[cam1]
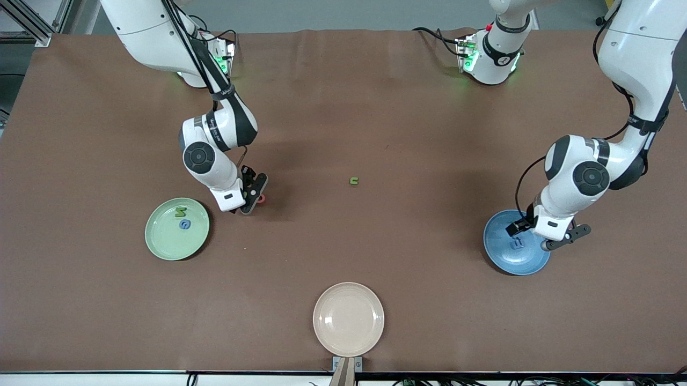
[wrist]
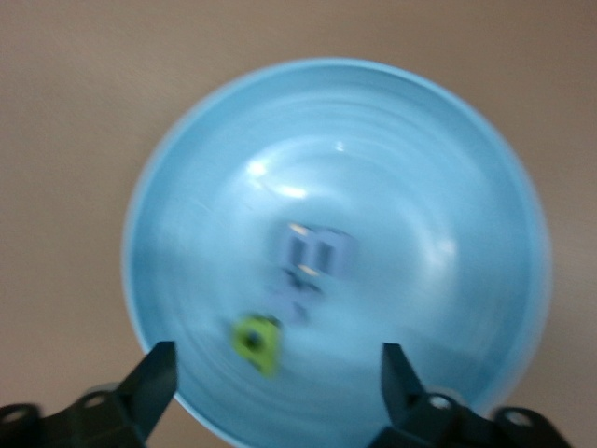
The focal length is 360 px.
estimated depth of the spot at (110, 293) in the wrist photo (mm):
206
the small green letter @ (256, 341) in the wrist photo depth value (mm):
196
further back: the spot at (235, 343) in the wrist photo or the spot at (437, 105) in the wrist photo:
spot at (235, 343) in the wrist photo
